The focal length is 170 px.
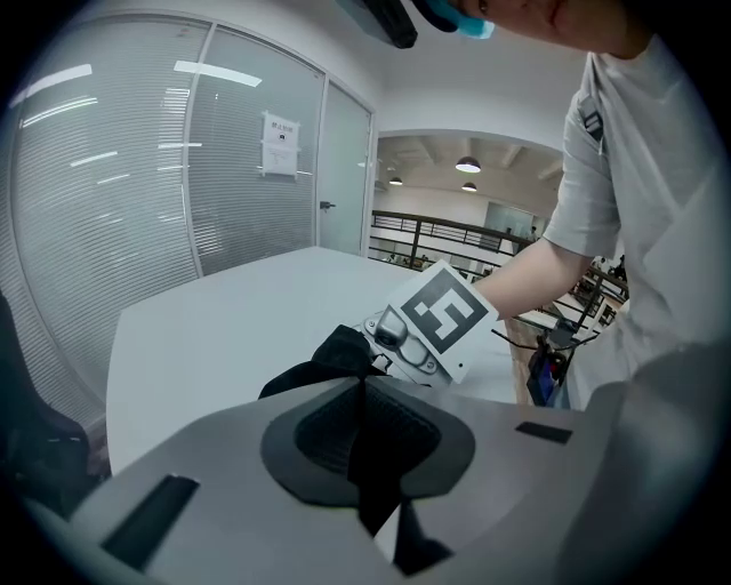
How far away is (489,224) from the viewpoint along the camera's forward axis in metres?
3.998

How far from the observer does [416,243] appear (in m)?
2.023

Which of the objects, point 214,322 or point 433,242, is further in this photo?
point 433,242

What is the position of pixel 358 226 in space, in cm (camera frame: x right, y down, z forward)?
(-1.5, -79.9, 208.6)

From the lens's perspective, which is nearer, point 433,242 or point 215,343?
point 215,343

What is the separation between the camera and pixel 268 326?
14.35 inches

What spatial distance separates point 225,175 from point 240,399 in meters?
1.213

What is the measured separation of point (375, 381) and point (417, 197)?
5217 millimetres

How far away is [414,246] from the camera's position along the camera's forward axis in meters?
2.051

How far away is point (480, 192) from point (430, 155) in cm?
176.3

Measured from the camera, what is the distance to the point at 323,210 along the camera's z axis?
1.559 m

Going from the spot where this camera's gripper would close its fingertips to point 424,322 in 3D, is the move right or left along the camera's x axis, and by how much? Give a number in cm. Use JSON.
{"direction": "right", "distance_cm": 4.8}

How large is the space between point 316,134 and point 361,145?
70.2cm

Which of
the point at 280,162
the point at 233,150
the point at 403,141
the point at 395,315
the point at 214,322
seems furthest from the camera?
the point at 403,141

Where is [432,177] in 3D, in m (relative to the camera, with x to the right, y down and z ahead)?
(1.908, -2.954, 3.847)

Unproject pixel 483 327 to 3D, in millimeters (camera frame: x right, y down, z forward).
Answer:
(103, 31, 123)

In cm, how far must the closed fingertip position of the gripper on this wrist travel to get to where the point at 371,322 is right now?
6.9

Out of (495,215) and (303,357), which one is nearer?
(303,357)

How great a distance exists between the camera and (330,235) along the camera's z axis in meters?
1.751

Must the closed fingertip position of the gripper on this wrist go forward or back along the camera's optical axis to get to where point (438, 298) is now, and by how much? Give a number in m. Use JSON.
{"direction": "forward", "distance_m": 0.034}

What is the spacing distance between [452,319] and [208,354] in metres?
0.414

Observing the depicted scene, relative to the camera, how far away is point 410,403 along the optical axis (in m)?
0.071

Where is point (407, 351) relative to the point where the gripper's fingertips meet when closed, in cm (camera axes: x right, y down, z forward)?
(3.7, 0.4, 4.4)

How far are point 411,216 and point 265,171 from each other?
169.9cm

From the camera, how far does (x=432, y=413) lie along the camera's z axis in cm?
6.1

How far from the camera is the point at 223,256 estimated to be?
953 millimetres

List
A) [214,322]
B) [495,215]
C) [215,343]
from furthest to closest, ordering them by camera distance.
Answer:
1. [495,215]
2. [214,322]
3. [215,343]
